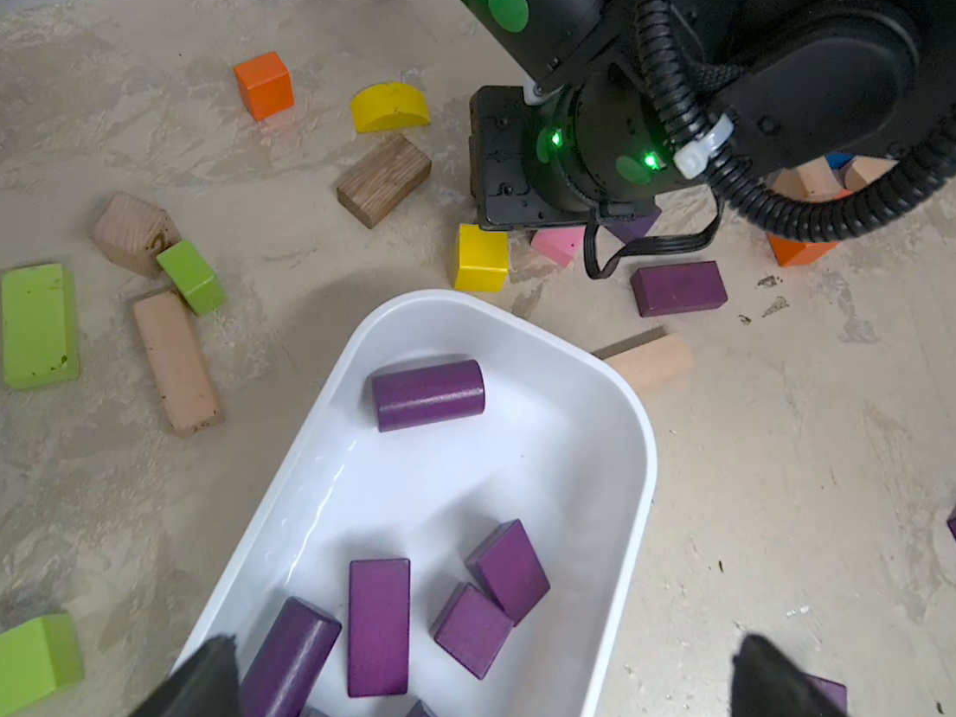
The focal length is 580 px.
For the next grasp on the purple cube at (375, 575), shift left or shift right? Left
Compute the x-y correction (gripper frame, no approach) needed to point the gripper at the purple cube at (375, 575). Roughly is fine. Left: 5 cm, down: 14 cm
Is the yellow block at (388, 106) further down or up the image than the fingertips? Up
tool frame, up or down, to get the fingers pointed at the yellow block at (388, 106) Up
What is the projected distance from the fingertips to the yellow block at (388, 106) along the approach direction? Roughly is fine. 35 cm
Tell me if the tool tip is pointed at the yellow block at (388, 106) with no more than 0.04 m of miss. No
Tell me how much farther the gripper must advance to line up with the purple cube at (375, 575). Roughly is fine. 14 cm
